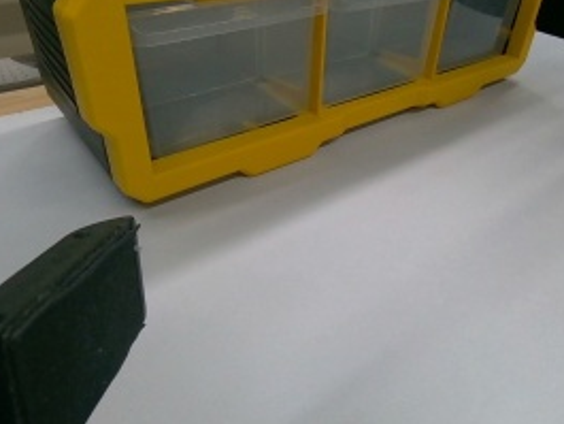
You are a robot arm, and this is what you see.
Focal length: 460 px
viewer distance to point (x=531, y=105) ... 0.388 metres
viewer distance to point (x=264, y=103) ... 0.288 metres
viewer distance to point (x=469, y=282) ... 0.226 metres
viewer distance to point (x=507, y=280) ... 0.227 metres
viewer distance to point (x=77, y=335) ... 0.072 metres
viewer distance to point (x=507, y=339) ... 0.199 metres
